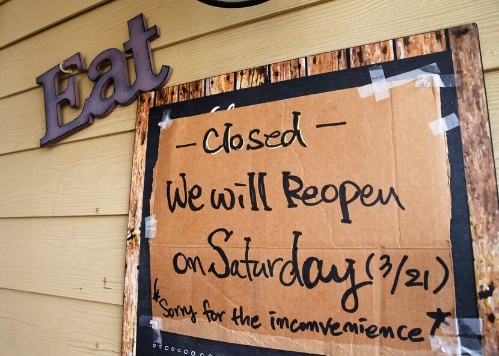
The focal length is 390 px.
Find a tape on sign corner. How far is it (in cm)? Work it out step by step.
Position in the image: (392, 81)
Edges: (358, 91), (437, 67)
Size in pixels = sqrt((437 - 358)^2 + (91 - 67)^2) = 83 px
Real size ≈ 12.5 cm
Distance = focal length * real size / size in pixels = 390 * 12.5 / 83 = 58.7 cm
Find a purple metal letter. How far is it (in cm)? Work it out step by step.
Position in the image: (101, 82)
Edges: (40, 140), (158, 35)
Size in pixels = sqrt((158 - 40)^2 + (140 - 35)^2) = 158 px
Real size ≈ 34.2 cm
Distance = focal length * real size / size in pixels = 390 * 34.2 / 158 = 84.4 cm
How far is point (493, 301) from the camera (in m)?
0.50
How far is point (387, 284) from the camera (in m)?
0.55
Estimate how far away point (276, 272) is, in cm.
61.1
